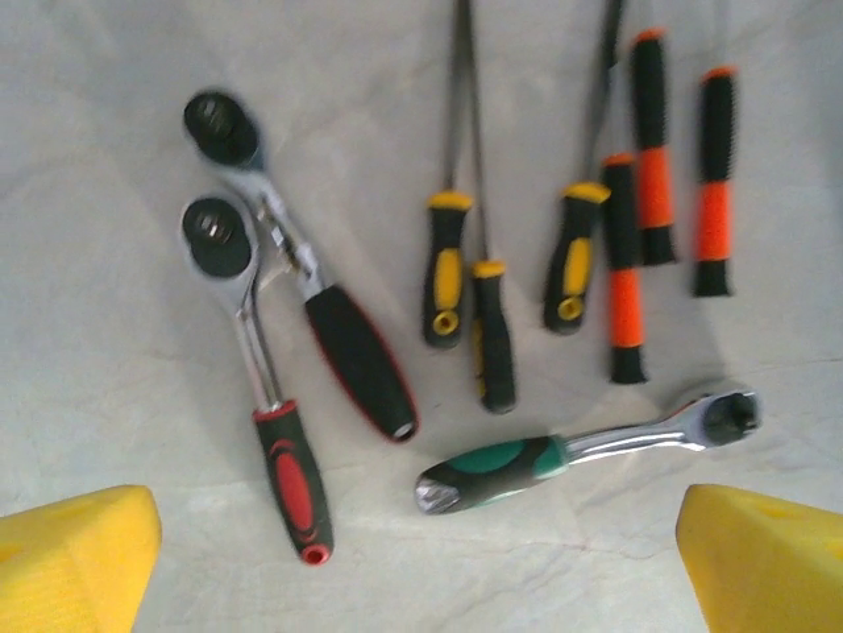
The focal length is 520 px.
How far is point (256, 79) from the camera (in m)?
0.197
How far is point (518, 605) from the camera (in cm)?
23.3
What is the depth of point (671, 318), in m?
0.228
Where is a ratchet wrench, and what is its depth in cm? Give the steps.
Pixel: (224, 132)
Endpoints: (199, 92), (410, 437)
Size in pixels = √((410 − 199)² + (437 − 92)²) = 404 px
Actual size ≈ 14.8 cm
Distance = focal length × actual size ÷ size in pixels = 520 × 14.8 ÷ 404 = 19.0 cm
